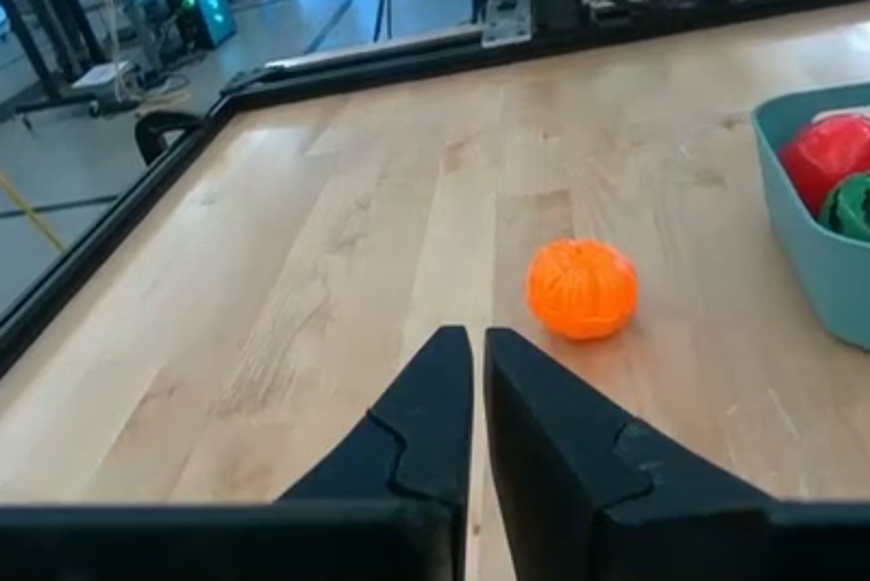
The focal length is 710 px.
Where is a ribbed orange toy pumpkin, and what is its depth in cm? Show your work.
Pixel: (581, 279)
Endpoints: (527, 289), (636, 289)
Apparent size = 636 − 527 = 109 px
True size ≈ 5.0 cm
Distance = focal length × true size / apparent size = 710 × 5.0 / 109 = 32.6 cm
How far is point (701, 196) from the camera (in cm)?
42.8
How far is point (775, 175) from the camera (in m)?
0.333
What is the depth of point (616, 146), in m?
0.509
